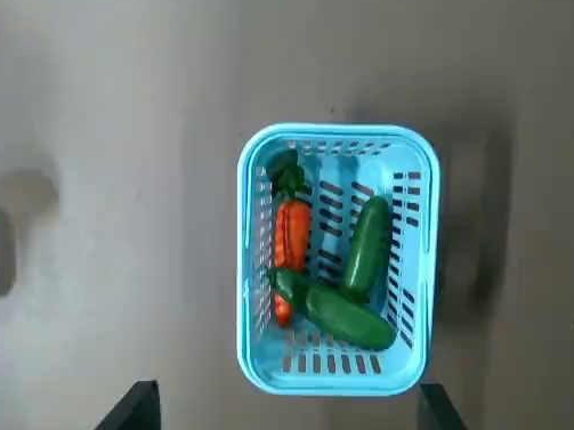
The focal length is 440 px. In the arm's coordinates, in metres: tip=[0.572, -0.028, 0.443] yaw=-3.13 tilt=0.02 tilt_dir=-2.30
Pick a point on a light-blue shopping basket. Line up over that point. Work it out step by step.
Light-blue shopping basket: at (251, 265)
Where the gripper would land: (306, 243)
Offset right in the image ≈ -0.054 m
Offset up in the image ≈ -0.008 m
Image right, in the arm's axes = (cos(yaw), sin(yaw)) = (cos(-3.13), sin(-3.13)) = (-1.000, -0.012)
Image up, in the arm's axes = (-sin(yaw), cos(yaw)) = (0.012, -1.000)
Move = offset right · image right + offset up · image up = -0.054 · (-1.000, -0.012) + (-0.008) · (0.012, -1.000) = (0.054, 0.009) m
Target = tip + move = (0.572, -0.028) + (0.054, 0.009) = (0.626, -0.019) m
Distance to move = √(0.054² + 0.009²) = 0.055 m
Lined up already (within 0.02 m)? 0.055 ≥ 0.02, so no
